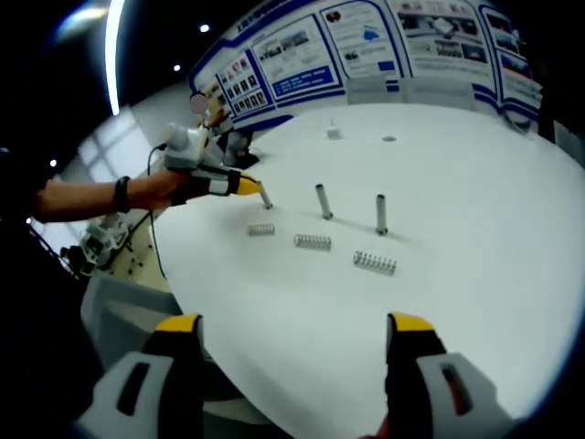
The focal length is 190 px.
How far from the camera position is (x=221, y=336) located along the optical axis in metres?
0.20

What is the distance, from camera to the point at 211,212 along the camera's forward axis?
46.3cm

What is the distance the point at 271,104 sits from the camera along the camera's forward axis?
2.60 meters

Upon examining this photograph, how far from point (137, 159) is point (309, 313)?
462.3 centimetres

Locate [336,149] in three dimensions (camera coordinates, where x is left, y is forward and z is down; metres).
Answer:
(-0.111, 0.484, -0.209)

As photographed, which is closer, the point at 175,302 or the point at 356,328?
the point at 356,328

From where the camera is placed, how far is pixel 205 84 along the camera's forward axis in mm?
2920

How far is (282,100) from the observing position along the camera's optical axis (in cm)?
241.9

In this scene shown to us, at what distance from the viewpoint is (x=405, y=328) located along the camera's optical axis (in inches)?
3.31

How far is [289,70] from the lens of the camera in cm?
195.7

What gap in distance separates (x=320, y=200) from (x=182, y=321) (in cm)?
23.2

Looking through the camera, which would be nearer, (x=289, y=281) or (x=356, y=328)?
(x=356, y=328)

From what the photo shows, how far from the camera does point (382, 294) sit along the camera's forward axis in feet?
0.60

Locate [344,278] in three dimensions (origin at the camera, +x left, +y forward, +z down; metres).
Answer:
(-0.056, 0.214, 0.060)

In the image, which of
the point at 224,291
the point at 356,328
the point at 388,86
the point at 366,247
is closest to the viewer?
the point at 356,328

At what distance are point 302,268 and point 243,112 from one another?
145.63 inches

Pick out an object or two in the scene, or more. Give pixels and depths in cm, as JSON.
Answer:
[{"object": "pins", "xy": [322, 201], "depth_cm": 27.7}, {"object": "springs", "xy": [313, 241], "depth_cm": 27.3}]

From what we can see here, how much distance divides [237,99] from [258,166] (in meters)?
3.26
